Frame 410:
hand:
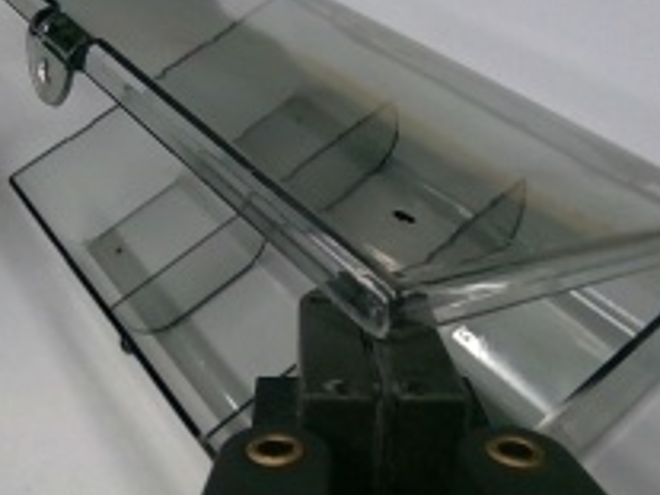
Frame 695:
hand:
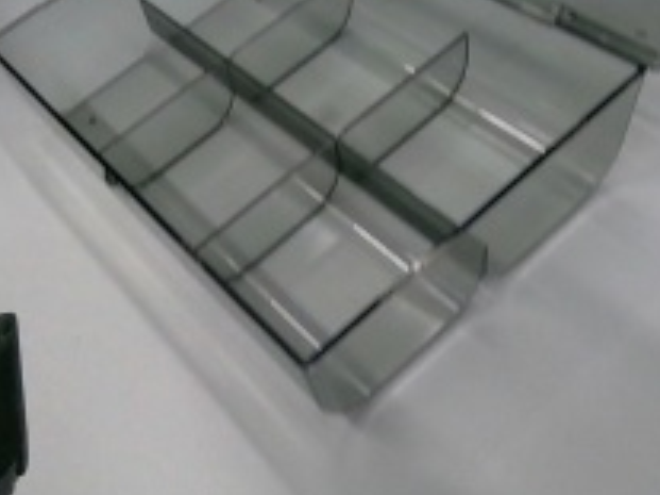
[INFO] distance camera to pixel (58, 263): 9.6 inches
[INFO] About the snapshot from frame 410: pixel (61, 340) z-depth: 9.5 inches
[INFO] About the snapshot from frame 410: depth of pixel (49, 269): 10.4 inches
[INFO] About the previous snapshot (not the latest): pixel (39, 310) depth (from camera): 10.0 inches
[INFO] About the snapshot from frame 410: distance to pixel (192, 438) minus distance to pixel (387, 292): 4.9 inches
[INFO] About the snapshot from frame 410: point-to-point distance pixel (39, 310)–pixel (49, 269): 0.8 inches
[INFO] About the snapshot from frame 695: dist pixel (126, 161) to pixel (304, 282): 3.2 inches
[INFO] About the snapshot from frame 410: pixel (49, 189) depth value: 9.6 inches
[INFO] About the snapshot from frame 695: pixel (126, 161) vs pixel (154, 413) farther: pixel (126, 161)
